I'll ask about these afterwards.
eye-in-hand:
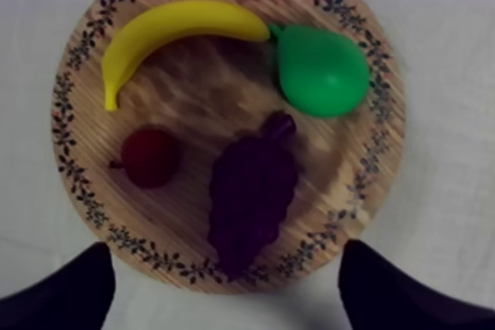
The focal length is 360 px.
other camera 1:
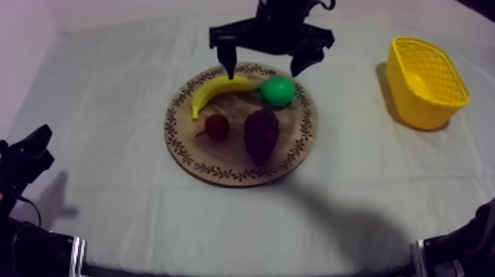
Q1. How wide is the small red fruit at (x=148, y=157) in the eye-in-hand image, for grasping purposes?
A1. 4.7 cm

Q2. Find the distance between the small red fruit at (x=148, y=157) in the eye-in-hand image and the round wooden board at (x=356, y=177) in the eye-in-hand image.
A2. 16.4 cm

